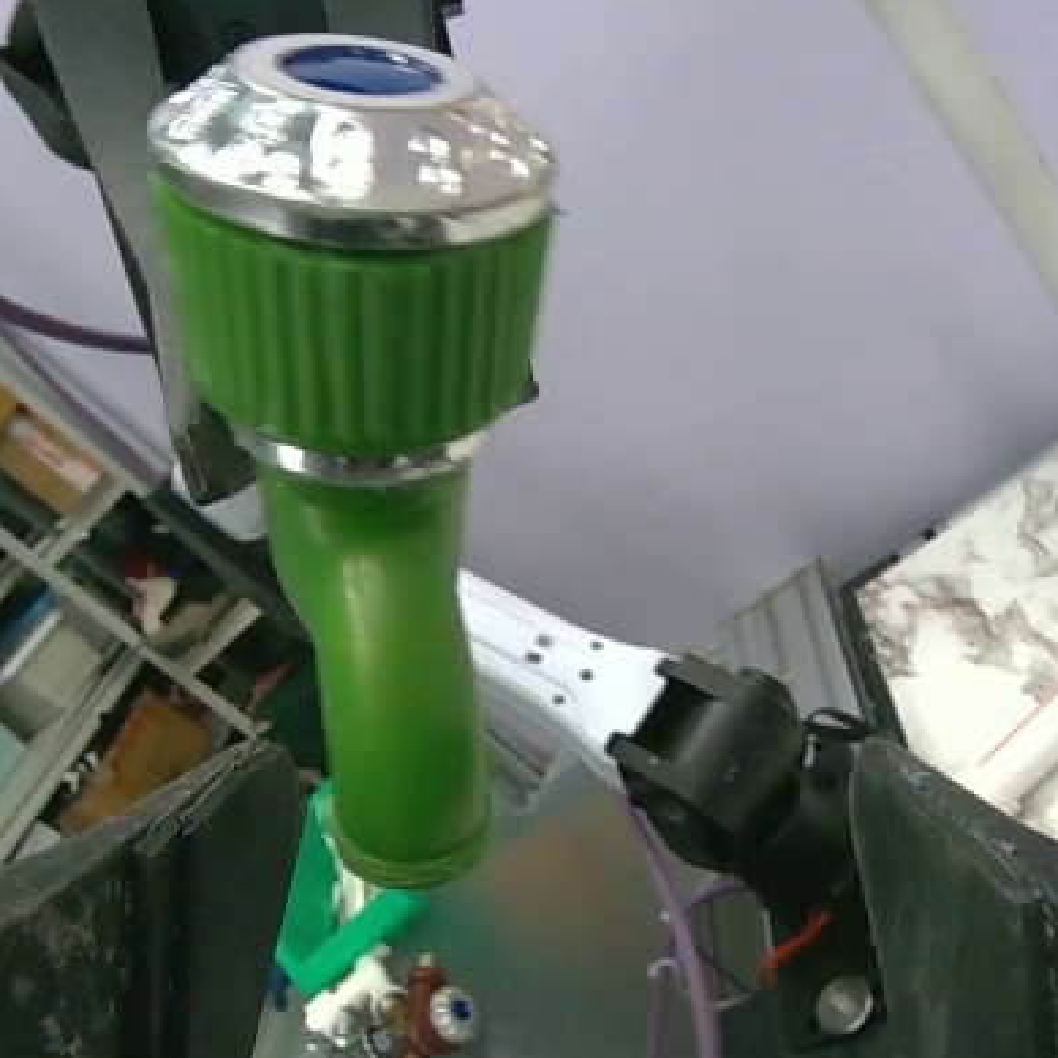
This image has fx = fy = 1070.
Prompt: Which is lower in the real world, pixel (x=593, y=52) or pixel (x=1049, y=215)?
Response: Pixel (x=1049, y=215) is lower.

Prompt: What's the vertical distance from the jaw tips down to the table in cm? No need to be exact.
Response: I'd estimate 32 cm.

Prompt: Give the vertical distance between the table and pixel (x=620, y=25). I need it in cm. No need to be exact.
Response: Its height is 37 cm.

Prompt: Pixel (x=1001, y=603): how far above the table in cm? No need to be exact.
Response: Its height is 0 cm.

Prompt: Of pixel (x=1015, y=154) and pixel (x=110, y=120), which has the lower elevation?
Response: Pixel (x=1015, y=154) is lower.

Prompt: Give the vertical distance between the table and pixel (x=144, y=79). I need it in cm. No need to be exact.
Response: It's 44 cm up.

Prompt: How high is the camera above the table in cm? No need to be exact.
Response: The camera is at 39 cm.

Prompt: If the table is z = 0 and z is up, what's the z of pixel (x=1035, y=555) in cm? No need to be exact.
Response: Its height is 0 cm.

